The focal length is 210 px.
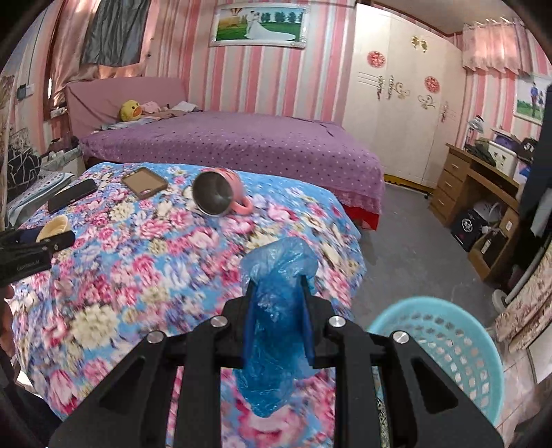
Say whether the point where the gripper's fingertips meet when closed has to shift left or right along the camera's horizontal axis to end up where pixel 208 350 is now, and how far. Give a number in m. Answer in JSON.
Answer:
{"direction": "left", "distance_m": 0.023}

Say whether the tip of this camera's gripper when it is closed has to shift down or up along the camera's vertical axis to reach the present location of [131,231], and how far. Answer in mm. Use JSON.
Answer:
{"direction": "up", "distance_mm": 28}

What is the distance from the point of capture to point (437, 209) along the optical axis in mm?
1664

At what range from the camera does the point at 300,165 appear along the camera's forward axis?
38.43 inches

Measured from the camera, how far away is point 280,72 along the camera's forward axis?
7.459ft

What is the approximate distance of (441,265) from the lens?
1.065m

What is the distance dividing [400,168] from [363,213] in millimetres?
1651

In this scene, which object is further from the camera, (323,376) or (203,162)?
(203,162)

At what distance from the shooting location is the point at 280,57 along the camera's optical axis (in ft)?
7.042

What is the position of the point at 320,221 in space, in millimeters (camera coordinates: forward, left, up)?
(359, -75, 8)

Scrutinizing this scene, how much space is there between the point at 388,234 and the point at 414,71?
196.9 centimetres

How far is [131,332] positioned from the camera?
0.157 m

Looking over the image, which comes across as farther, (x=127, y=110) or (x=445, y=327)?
(x=127, y=110)

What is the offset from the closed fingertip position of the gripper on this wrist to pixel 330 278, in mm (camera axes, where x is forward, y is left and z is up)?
(121, -65, -28)

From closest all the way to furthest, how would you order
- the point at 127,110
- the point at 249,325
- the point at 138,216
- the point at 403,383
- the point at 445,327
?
the point at 403,383 < the point at 249,325 < the point at 445,327 < the point at 138,216 < the point at 127,110

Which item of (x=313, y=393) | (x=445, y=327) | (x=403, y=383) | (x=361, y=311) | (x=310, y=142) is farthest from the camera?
(x=310, y=142)

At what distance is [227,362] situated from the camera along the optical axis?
6.1 cm

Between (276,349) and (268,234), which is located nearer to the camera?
(276,349)

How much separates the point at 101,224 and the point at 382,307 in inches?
39.26

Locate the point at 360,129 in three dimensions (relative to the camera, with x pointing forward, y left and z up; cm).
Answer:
(202.0, -90.8, 106.1)

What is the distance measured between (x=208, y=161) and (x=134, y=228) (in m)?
0.806

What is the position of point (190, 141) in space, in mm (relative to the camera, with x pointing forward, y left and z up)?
(978, 444, 441)

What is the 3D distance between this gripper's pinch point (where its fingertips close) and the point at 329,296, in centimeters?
12.1

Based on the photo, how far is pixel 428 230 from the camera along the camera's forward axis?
143.0cm

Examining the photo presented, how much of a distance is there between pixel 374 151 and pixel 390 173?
34.9 centimetres

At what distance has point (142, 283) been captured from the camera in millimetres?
211

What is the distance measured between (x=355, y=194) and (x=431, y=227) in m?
1.080
